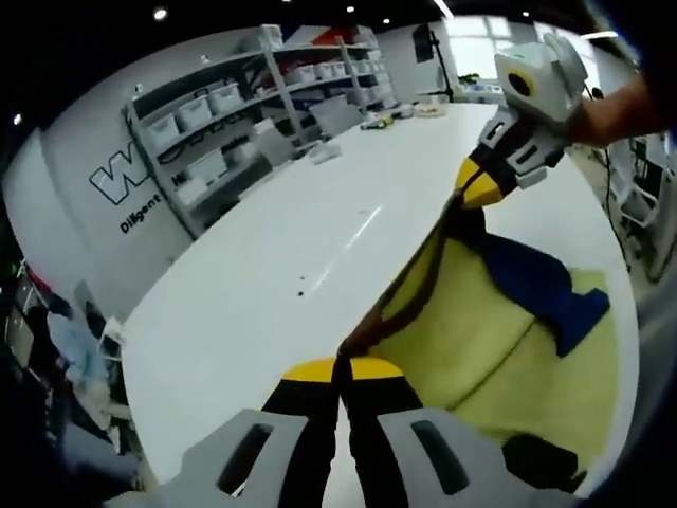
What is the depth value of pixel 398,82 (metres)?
It's 3.858 m away.
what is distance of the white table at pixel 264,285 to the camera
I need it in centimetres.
40.0 cm.
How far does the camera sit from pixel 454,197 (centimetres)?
18.6 cm.
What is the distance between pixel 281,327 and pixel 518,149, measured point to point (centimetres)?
Just about 36.9 cm.
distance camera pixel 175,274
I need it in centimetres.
Somewhere near 57.0 cm.
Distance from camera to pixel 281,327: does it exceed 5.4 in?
Yes.
